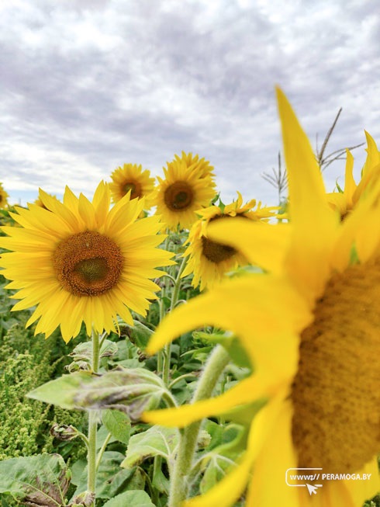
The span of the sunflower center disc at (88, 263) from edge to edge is 7.0 centimeters.
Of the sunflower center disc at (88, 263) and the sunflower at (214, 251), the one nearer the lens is the sunflower center disc.
